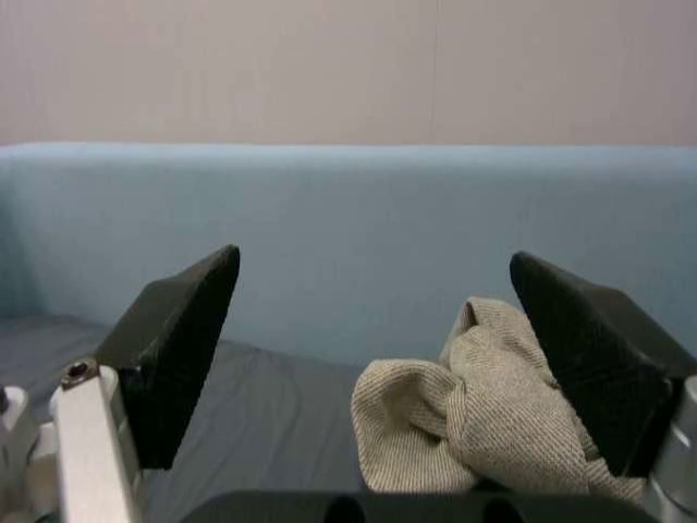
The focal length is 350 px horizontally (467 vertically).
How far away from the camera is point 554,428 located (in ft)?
1.305

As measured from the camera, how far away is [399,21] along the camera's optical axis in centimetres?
83.6

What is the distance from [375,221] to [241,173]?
1.088ft

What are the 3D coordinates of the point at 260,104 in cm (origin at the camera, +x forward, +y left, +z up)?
(94.3, 22.9, 32.0)

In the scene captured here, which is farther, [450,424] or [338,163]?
[338,163]

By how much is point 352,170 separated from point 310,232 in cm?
14.3

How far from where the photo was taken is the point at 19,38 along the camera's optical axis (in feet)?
3.489

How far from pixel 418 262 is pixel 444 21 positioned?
42.6 centimetres

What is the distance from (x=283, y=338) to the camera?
0.864m

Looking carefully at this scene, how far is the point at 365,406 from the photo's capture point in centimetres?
46.8

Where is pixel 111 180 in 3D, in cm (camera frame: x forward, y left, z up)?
(92.6, 61.9, 16.5)

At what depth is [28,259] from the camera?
1.026 metres

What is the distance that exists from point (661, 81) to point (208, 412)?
1.029 metres

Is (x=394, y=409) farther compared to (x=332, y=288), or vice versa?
(x=332, y=288)

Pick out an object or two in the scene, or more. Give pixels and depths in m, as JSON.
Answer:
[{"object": "sweater", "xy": [479, 414], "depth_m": 0.429}]

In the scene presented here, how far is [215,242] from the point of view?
2.857 ft

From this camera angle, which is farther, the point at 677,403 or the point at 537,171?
the point at 537,171

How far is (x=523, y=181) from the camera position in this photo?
708 mm
